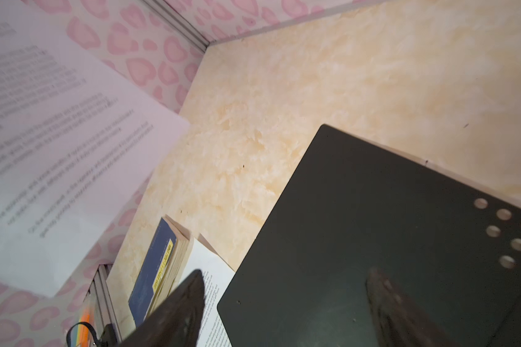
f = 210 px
**how far left or right do the fingers have to go to be in line with the sheet at 205,261
Give it in centimetres.**
left by 14

**Distance from the jaw tips to the sheet at 205,261 along the approach axis? Give it in centimetres. Number only.**
19

